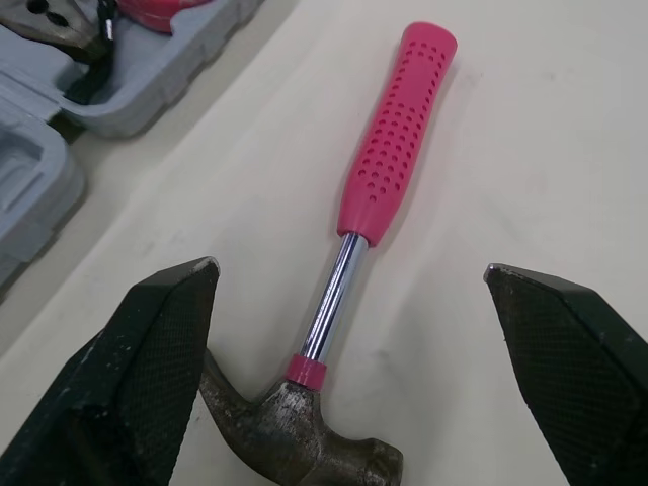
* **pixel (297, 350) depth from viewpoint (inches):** 5.0
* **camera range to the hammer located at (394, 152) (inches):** 5.5
